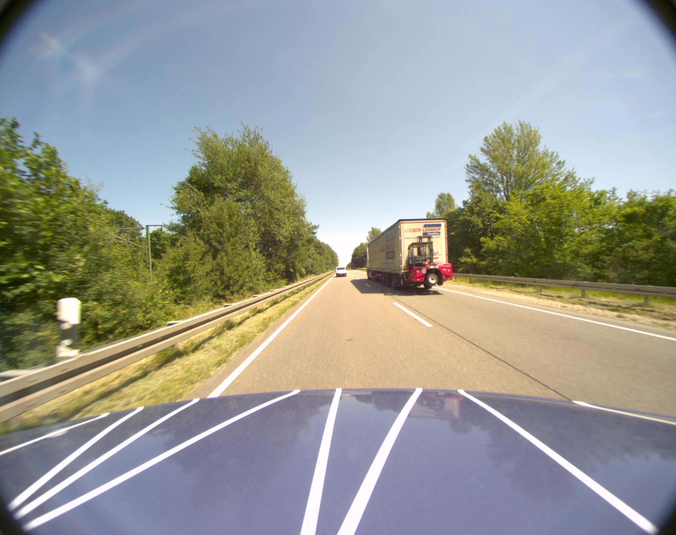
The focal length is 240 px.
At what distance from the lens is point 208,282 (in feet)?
40.4

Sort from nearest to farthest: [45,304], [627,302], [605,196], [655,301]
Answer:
[45,304]
[655,301]
[627,302]
[605,196]

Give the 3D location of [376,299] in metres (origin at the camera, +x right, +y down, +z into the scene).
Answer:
(1.82, 1.45, 11.68)

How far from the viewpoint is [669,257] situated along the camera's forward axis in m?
10.8

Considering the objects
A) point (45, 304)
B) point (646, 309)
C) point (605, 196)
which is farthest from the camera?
point (605, 196)

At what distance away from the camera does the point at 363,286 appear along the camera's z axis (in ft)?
63.4

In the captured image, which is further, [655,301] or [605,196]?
[605,196]

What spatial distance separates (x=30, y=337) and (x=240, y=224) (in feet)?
33.1

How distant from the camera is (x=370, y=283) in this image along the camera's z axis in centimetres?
2260

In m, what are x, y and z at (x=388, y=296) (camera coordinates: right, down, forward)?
(2.67, 1.40, 12.76)

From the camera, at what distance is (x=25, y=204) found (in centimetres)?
345

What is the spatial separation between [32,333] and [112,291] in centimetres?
140

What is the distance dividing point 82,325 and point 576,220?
21.8 meters

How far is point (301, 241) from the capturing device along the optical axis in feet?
91.8

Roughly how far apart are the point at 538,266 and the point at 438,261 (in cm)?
1001

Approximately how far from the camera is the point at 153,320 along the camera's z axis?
6.87 metres

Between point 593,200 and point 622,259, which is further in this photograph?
point 593,200

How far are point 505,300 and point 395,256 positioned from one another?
219 inches

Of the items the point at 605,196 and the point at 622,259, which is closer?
the point at 622,259

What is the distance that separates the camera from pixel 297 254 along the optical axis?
84.8 ft

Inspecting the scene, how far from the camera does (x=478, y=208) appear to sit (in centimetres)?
2706

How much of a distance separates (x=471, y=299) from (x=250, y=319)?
934 cm

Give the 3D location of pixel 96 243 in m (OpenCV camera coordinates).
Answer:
(-4.72, -0.51, 4.62)
